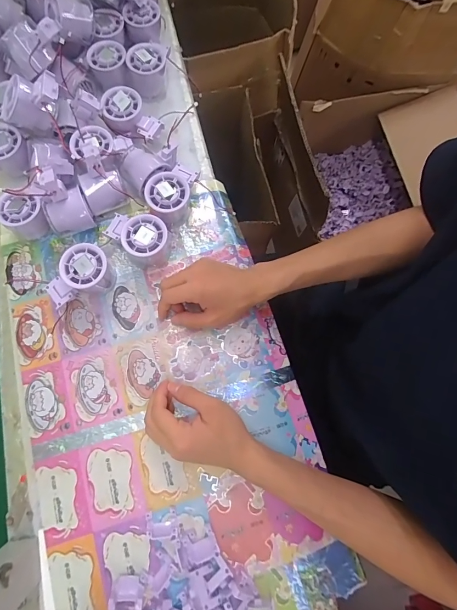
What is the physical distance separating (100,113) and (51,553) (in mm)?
554

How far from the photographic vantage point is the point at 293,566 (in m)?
0.39

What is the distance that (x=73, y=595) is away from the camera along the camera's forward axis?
350 mm

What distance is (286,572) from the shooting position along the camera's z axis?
1.272 ft

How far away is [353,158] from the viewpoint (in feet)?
3.73

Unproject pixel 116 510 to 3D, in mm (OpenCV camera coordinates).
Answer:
(-133, 238, 374)

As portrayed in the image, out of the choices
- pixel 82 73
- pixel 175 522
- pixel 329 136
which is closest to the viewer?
pixel 175 522

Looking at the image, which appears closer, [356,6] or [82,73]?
[82,73]

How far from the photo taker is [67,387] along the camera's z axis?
15.70 inches

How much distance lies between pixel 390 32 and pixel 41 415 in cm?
109.5

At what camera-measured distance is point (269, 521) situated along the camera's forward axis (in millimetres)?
395

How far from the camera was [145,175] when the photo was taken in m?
0.43

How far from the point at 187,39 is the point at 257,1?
0.22 metres

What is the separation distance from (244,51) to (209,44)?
39.4 cm

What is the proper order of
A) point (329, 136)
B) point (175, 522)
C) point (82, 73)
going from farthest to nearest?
point (329, 136) > point (82, 73) > point (175, 522)

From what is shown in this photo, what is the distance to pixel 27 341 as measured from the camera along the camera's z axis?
40.5 centimetres

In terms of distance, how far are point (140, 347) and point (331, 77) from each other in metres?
0.99

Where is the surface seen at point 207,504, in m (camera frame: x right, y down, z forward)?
(-0.029, 0.234, 0.391)

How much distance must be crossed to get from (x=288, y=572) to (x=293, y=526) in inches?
1.86

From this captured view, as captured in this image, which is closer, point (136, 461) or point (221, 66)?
point (136, 461)

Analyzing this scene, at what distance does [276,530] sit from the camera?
1.294ft

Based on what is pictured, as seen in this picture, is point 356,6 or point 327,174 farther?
point 327,174

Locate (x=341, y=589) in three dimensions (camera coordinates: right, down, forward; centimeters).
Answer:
(12.2, 31.8, 39.5)
